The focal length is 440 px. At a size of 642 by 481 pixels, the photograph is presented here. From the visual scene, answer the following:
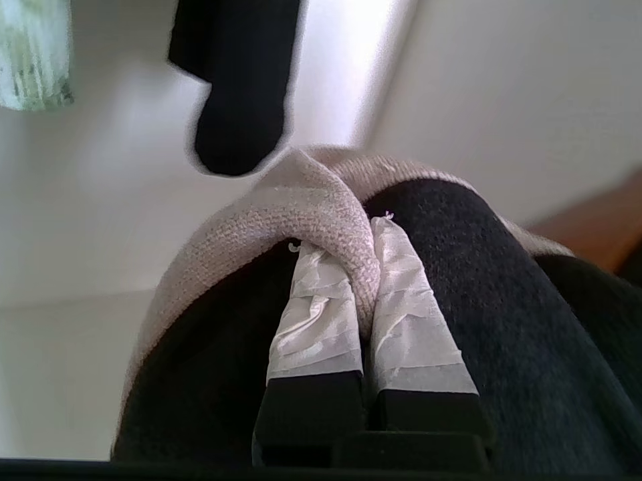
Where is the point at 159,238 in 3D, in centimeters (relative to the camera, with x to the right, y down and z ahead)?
(-25.0, -0.2, 66.9)

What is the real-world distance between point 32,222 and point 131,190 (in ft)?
0.422

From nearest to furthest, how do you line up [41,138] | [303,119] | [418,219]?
[418,219]
[41,138]
[303,119]

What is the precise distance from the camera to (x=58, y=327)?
655 millimetres

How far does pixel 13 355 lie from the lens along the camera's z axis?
0.606 m

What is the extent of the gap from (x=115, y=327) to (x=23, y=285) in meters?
0.148

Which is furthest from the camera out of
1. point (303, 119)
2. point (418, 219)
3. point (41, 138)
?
point (303, 119)

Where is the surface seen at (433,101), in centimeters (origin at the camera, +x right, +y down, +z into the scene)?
(18.4, -22.8, 72.3)

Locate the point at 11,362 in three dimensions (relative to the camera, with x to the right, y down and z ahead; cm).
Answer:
(-43.3, 17.0, 59.3)

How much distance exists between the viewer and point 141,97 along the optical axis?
54.0cm

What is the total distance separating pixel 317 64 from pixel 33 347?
58.9cm

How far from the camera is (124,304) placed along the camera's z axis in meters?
0.698

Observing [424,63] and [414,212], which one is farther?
[424,63]

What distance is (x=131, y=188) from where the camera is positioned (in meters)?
0.600

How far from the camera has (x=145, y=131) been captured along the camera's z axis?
566 mm

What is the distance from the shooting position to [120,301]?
689mm

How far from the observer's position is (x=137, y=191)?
60.7cm

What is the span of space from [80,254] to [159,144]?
0.198 meters

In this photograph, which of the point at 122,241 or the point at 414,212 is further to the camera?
the point at 122,241

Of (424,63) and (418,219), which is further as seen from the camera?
(424,63)

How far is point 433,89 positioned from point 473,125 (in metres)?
0.102

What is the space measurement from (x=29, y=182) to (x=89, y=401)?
0.974 ft

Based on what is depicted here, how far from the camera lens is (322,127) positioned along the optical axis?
706 mm
